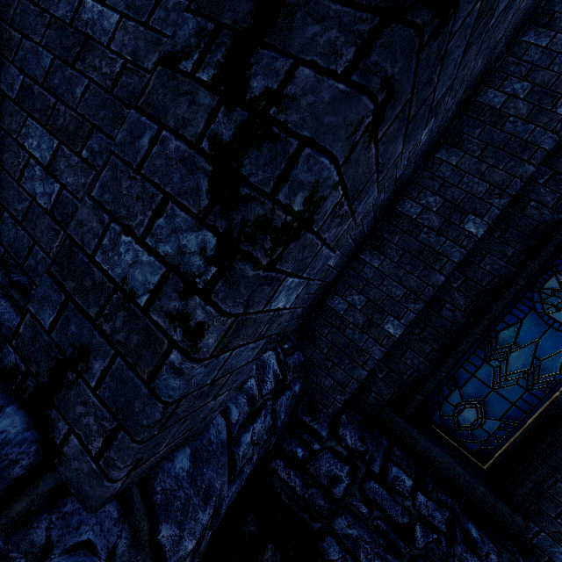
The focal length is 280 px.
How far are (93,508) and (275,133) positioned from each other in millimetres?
1442

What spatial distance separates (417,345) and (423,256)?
3.78 feet

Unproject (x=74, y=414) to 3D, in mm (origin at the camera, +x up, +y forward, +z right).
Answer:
(-505, 1061, -780)

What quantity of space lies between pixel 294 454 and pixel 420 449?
60.2 inches

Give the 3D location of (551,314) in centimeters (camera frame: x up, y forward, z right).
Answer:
(-41, 343, 330)

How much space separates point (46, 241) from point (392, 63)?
73.6 inches

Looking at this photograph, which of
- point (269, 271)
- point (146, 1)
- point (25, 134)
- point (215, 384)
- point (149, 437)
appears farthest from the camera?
point (25, 134)

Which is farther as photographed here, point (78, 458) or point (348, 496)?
point (348, 496)

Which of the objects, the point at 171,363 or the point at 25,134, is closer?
the point at 171,363

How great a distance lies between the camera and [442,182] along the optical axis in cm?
337

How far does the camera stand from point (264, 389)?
258 cm

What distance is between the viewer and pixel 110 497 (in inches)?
41.4

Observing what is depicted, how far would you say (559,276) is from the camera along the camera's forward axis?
11.2 feet

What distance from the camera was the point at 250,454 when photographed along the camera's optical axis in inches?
88.5

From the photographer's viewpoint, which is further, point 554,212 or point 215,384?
point 554,212

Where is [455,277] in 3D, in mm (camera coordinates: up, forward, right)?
(39, 3527, 2188)

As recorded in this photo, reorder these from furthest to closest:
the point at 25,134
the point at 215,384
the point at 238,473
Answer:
the point at 238,473 → the point at 25,134 → the point at 215,384

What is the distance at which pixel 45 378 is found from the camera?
112cm

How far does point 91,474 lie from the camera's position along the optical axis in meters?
1.02

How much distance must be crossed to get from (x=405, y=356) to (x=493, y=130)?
9.43 ft

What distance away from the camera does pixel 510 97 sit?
3.18 m

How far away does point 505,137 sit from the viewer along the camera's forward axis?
318 cm

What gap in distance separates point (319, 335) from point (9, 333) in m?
3.07
